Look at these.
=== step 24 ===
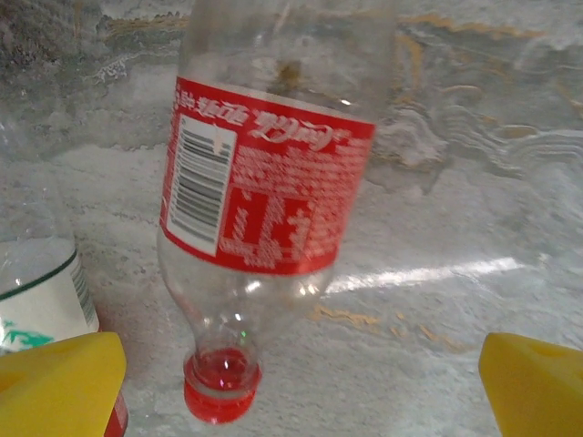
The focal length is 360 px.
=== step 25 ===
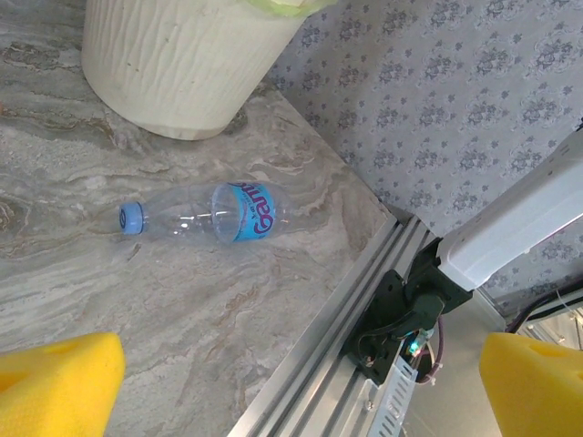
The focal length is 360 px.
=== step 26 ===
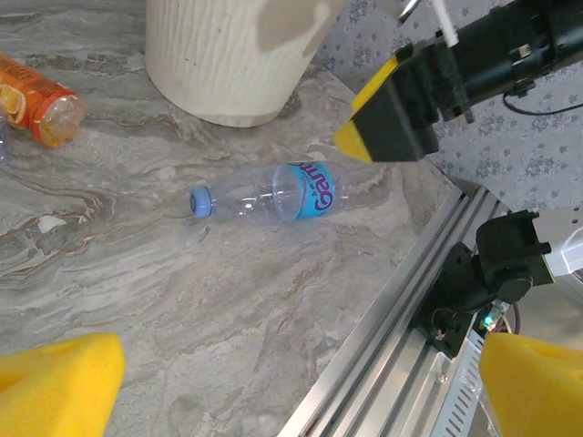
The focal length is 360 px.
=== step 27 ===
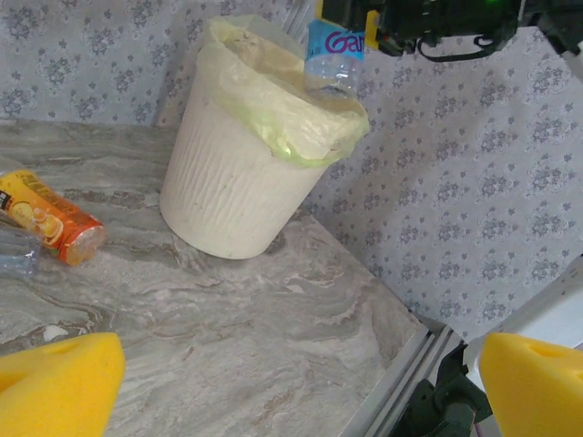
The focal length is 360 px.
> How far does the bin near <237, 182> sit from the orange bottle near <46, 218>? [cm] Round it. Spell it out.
twenty-three centimetres
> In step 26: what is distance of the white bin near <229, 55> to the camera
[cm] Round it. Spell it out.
forty-one centimetres
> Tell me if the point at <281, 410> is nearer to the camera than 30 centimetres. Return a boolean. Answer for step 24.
true
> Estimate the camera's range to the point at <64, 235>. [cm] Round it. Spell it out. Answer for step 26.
thirty-four centimetres
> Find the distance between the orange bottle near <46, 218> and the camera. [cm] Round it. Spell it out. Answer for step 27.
forty-two centimetres
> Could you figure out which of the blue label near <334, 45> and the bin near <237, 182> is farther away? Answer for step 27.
the bin
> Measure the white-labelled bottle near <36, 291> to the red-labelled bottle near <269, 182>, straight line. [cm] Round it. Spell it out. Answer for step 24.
ten centimetres
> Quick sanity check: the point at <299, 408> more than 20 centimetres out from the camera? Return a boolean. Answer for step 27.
true
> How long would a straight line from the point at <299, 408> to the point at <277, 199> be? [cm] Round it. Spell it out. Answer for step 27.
twenty-nine centimetres
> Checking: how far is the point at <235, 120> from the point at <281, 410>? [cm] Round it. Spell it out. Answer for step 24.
seventeen centimetres
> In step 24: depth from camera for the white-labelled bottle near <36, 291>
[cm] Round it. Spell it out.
twelve centimetres
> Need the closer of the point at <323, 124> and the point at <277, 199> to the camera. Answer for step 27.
the point at <323, 124>
